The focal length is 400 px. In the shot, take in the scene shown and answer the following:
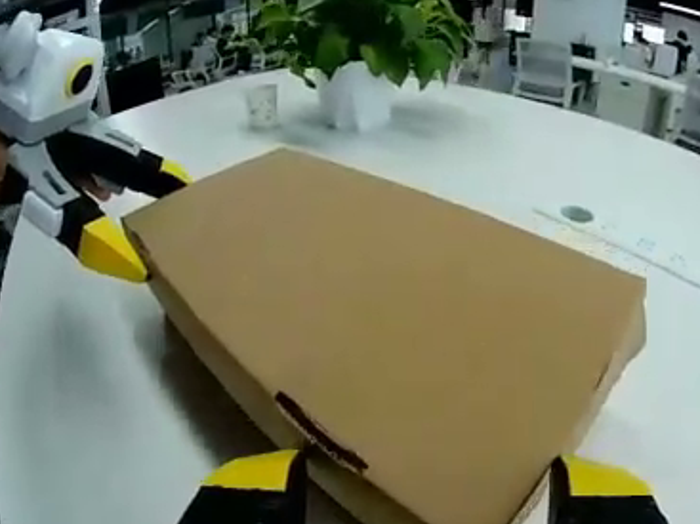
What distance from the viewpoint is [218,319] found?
166mm

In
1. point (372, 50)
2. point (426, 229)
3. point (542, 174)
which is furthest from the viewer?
point (372, 50)

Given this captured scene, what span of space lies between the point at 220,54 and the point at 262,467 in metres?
6.365

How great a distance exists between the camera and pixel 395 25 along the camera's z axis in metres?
0.561

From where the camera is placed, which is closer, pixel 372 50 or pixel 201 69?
pixel 372 50

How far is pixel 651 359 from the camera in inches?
8.68

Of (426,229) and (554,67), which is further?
(554,67)

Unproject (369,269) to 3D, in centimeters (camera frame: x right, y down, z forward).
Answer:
(0.8, 0.3, 17.3)

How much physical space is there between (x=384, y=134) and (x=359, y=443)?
64.0 cm

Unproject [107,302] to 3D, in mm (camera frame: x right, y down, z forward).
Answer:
(-231, 36, 331)

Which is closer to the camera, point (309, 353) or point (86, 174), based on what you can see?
point (309, 353)

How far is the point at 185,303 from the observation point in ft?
0.592

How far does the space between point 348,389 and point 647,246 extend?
0.380 metres

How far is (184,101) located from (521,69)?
2.654m

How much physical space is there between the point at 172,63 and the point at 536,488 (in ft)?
22.720

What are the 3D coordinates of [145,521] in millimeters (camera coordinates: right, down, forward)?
(-118, 136, 165)

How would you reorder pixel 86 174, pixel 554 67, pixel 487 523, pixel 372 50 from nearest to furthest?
pixel 487 523, pixel 86 174, pixel 372 50, pixel 554 67

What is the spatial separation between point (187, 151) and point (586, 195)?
0.670 m

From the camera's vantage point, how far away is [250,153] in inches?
25.29

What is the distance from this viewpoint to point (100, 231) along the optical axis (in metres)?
0.199

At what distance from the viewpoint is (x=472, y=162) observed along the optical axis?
541 mm

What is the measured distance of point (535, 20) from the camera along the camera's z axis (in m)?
4.206

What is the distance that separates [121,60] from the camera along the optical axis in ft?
16.602
